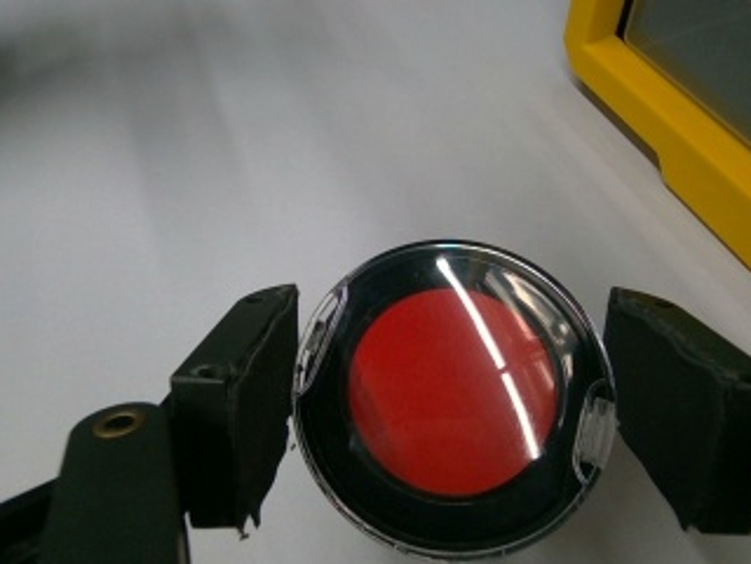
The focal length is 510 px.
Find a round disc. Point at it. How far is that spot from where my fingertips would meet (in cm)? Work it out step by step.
Where the fingertips would meet: at (440, 311), depth ≈ 11.2 cm
Round disc: at (451, 393), depth ≈ 8.5 cm
Ahead = object depth - fingertip depth = 8.5 - 11.2 = -2.7 cm
Right of the fingertips ≈ 0.0 cm
Down from the fingertips ≈ 1.2 cm
Distance = sqrt(ahead^2 + right^2 + down^2) = sqrt((-2.7)^2 + 0.0^2 + 1.2^2) = 3.0 cm
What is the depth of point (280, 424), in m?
0.085
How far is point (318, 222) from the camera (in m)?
0.205
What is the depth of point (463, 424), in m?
0.083
